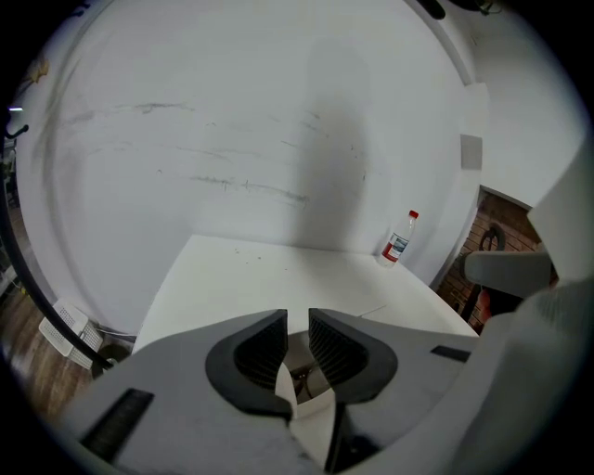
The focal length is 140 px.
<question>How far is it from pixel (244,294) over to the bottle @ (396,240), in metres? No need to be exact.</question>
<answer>0.50 metres or so.</answer>
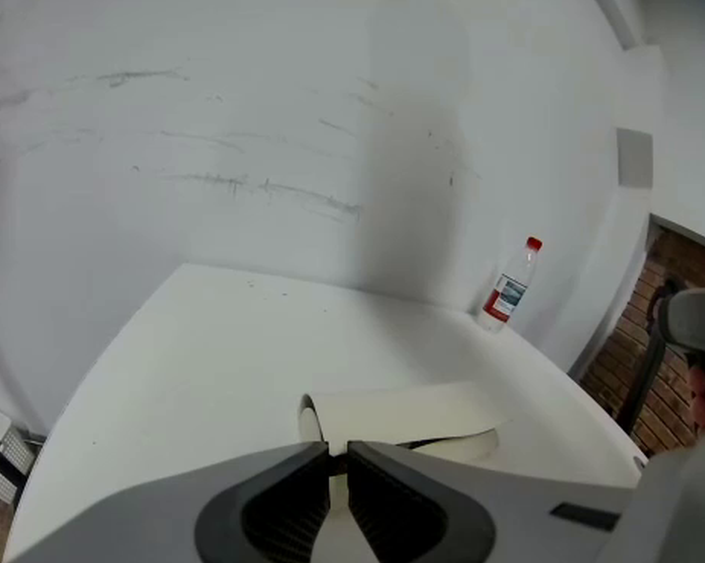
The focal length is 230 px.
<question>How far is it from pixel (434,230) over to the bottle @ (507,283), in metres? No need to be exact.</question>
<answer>0.20 metres or so.</answer>
